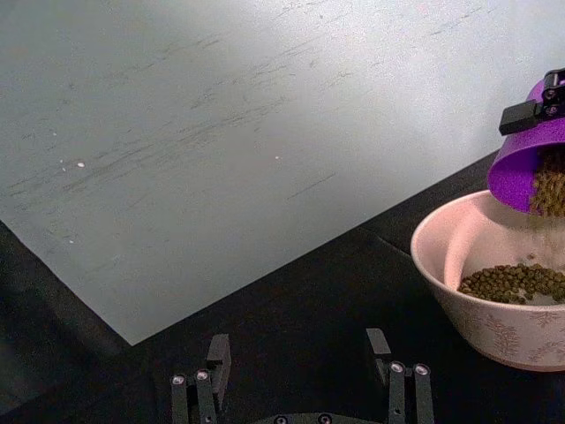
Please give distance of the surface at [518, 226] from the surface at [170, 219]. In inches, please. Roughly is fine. Somewhere around 22 in.
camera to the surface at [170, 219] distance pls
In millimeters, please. 674 mm, roughly.
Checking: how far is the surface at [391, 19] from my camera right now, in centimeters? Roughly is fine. It's 70 cm away.
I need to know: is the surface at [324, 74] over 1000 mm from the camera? nope
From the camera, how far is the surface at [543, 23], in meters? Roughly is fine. I'd estimate 0.82 m.
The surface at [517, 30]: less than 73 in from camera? yep
